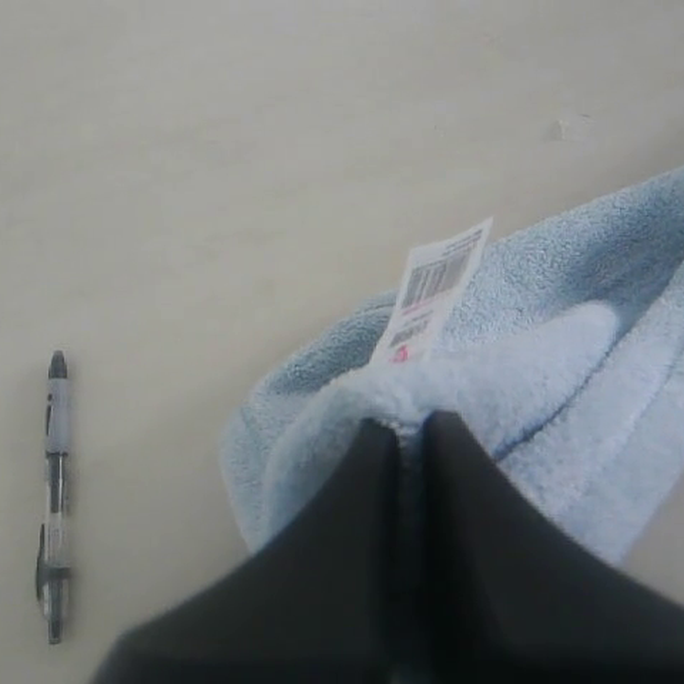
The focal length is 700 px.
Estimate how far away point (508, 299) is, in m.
0.336
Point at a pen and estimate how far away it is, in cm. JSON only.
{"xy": [52, 569], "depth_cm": 33.0}
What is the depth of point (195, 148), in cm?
43.1
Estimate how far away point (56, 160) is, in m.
0.437
